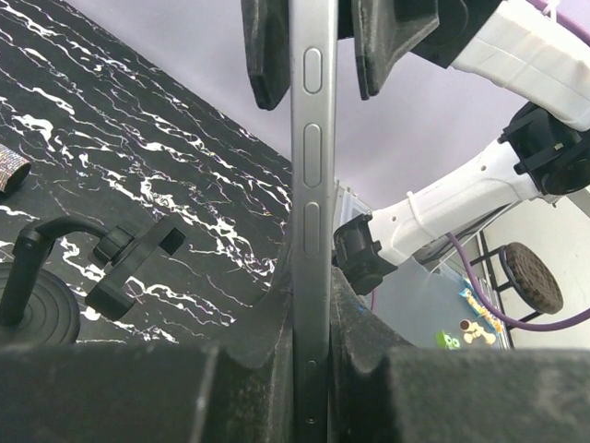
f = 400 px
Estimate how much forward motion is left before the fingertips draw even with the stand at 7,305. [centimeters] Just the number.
6.6
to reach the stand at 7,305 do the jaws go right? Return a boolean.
false
